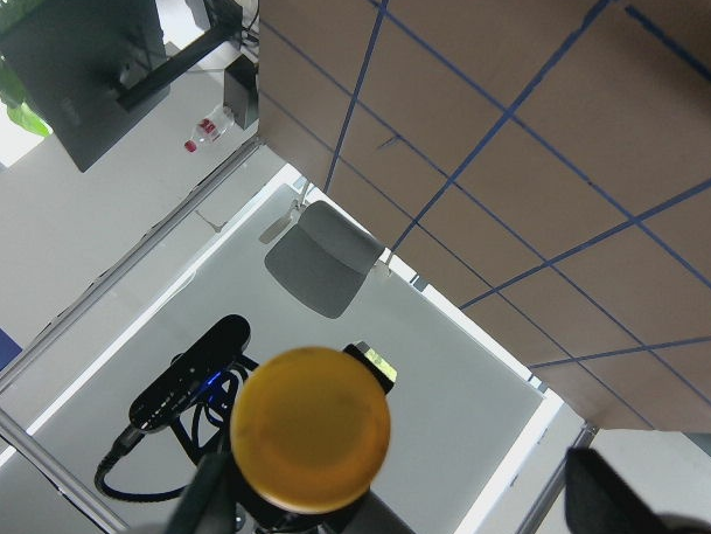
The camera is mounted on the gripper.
> In this picture, how far from the camera is the yellow cap seen at 311,427 in cm? Format: JSON
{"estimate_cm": 14.6}
> Compute the norm of the vector from the point at 245,235 to the yellow cap seen at 311,427. In cm, please. Format: JSON
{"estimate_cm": 248.1}
> How do the point at 619,155 and the point at 391,152 compare, which is closer to the camera? Format: JSON
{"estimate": "point at 619,155"}
> how far between the point at 391,152 and the point at 20,366
In cm, please. Format: JSON
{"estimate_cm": 92.1}
> Report the point-to-point distance between the point at 619,155 and the point at 709,236. In cm, please. Format: JSON
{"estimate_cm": 16.0}
> At what distance from the camera does the point at 245,235 appear in cm? Format: JSON
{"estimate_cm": 256.7}
